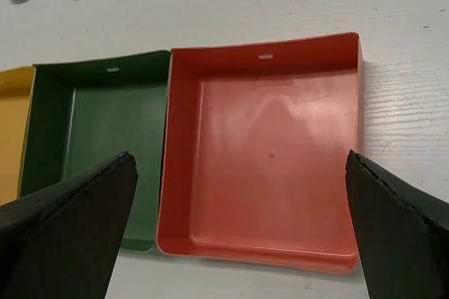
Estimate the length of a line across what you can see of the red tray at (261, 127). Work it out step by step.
Real size ~ 20.3 cm
Edges: (256, 261), (265, 44)
Size in pixels = sqrt((265 - 256)**2 + (261 - 44)**2) = 217 px
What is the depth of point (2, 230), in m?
0.074
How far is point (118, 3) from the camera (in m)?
0.509
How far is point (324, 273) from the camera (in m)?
0.362
